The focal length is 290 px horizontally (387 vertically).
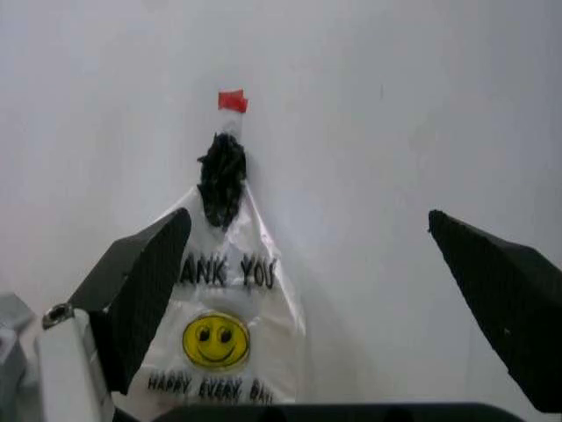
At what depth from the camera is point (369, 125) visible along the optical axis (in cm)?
46.1

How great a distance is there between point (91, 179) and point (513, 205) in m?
0.757

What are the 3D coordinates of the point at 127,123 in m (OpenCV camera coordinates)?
(-0.310, -0.139, 0.584)

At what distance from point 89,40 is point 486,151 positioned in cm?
79.0

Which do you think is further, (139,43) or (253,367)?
(139,43)

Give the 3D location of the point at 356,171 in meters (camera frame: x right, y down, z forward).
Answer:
(0.126, -0.051, 0.462)

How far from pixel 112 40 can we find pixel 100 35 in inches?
1.43

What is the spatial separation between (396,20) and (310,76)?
0.153m

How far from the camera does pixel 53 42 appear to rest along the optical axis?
2.154 feet

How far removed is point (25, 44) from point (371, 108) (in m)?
0.811

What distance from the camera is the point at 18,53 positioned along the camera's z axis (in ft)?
2.244

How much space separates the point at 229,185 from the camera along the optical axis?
0.480m

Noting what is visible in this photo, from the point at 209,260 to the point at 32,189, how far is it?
480mm

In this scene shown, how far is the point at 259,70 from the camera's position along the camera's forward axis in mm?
518

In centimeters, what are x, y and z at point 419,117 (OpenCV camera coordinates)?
(22.1, -11.3, 44.3)

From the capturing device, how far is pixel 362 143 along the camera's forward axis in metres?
0.462

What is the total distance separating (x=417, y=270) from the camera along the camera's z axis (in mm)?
429

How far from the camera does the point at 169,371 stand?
46.1 cm

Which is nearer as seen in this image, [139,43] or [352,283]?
[352,283]

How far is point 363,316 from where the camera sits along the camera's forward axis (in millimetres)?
444

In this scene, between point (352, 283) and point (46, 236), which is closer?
point (352, 283)
